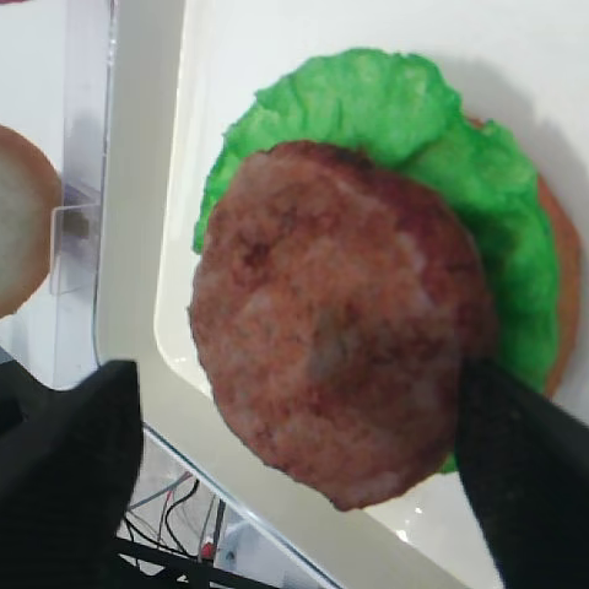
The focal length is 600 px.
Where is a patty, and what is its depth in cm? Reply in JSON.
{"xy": [341, 306], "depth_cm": 14.0}
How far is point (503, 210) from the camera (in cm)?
13.6
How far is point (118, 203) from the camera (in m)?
0.243
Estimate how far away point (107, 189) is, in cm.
23.8
